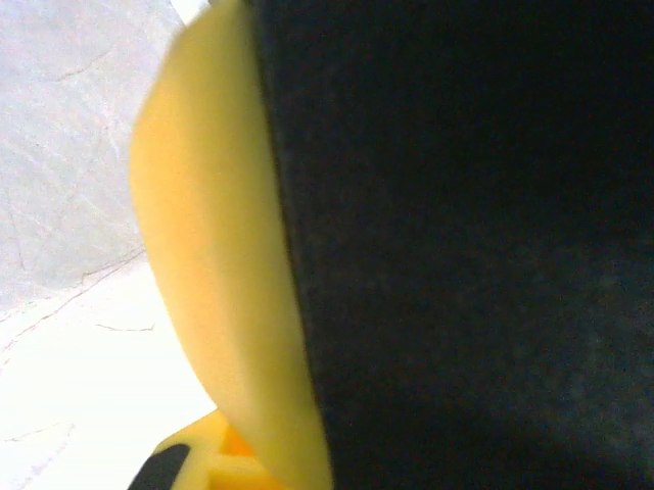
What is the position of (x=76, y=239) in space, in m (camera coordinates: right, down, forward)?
(-0.075, -0.002, 0.122)

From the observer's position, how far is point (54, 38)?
4.32 inches

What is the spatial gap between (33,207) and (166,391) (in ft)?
0.241

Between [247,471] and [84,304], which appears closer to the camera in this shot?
[247,471]

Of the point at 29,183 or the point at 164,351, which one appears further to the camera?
the point at 164,351

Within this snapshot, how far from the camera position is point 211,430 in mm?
67

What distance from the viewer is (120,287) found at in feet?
0.426

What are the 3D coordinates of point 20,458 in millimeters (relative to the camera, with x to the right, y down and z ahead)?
(-95, 67, 126)

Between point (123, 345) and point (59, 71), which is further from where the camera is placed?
point (123, 345)

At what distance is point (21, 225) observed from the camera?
116mm

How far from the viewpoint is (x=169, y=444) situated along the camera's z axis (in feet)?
0.206

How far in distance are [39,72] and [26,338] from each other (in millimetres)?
78

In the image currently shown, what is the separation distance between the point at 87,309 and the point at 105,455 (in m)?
0.052

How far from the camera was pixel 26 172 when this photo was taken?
11.3 cm

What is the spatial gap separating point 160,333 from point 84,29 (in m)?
0.095

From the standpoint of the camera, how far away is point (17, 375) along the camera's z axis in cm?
12.2

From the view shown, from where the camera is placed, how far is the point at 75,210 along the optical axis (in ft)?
0.396
